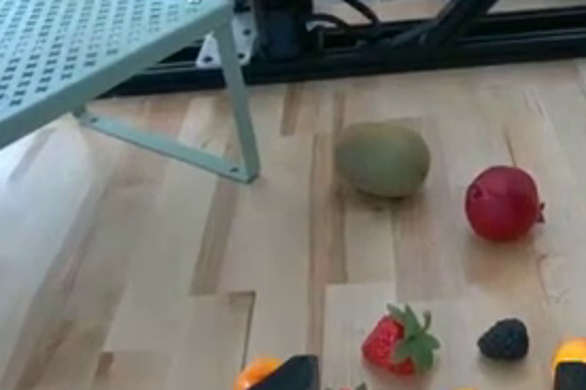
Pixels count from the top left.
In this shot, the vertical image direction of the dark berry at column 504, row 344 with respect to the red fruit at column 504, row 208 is down.
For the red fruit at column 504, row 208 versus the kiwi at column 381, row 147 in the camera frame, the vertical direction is down.
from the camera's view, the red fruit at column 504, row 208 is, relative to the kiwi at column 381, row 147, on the right.
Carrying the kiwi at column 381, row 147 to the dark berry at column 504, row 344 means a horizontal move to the right in the frame.
